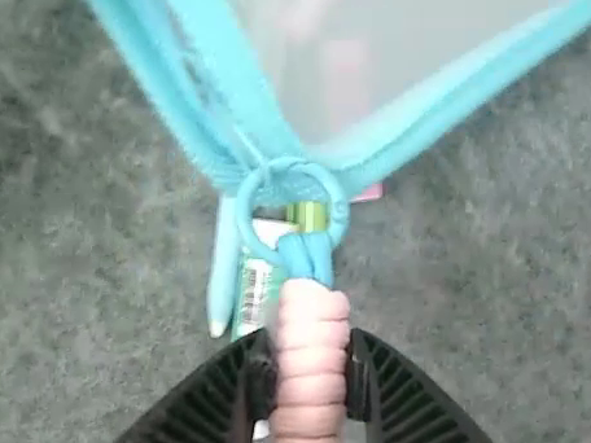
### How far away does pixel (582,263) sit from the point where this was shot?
approximately 24.2 centimeters

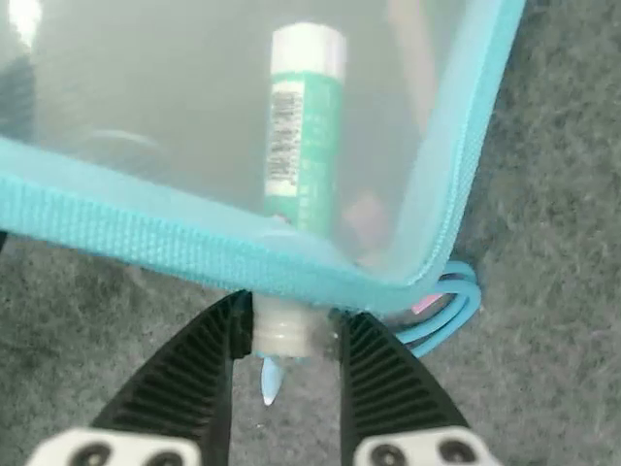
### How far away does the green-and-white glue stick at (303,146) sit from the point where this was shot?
approximately 12.1 centimeters

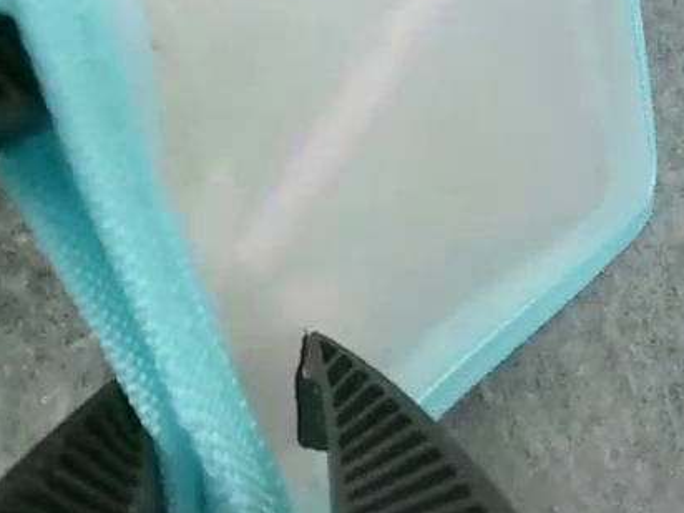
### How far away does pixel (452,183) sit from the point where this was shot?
approximately 21.1 centimeters

